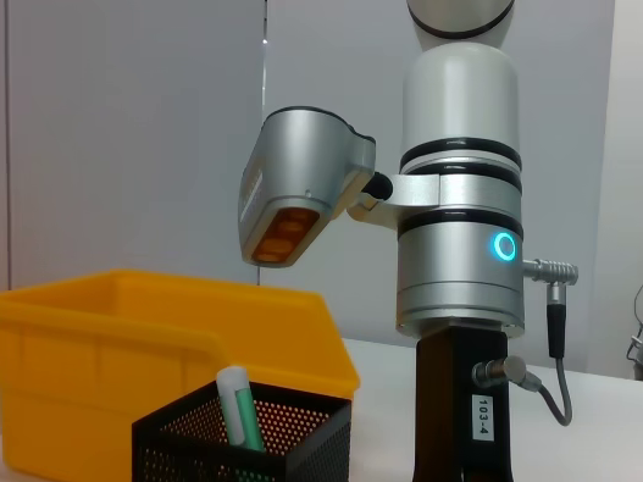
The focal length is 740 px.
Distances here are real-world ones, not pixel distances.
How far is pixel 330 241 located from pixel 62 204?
37.8 centimetres

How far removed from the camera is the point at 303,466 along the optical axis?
0.302 metres

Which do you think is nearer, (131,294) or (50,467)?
(50,467)

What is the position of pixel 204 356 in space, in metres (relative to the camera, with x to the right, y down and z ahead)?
(-0.066, 0.066, 0.423)

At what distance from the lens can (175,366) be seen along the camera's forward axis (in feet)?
1.425

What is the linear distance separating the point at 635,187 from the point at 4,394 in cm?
235.3

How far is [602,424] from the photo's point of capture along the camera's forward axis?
0.637 meters

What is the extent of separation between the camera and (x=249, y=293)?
560 millimetres

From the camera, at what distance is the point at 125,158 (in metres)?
0.678

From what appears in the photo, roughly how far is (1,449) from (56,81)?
11.05 inches

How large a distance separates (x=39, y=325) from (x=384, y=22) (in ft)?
1.823

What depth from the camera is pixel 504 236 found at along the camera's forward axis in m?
0.353

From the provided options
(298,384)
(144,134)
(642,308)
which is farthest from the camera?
(642,308)

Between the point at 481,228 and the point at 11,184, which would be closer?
the point at 481,228

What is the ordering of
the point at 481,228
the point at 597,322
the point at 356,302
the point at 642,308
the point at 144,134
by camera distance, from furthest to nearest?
the point at 597,322 → the point at 642,308 → the point at 356,302 → the point at 144,134 → the point at 481,228

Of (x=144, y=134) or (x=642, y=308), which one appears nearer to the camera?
(x=144, y=134)

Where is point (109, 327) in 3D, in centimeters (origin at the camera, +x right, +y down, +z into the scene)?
(-12.7, 5.2, 45.1)

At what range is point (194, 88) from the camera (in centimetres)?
77.5

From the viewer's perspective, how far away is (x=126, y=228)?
2.259 feet

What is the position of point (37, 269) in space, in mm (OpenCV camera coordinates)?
(-222, 22, 589)

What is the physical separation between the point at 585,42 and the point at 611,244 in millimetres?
1866

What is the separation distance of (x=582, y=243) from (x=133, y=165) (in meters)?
0.486

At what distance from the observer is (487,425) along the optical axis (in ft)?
1.072
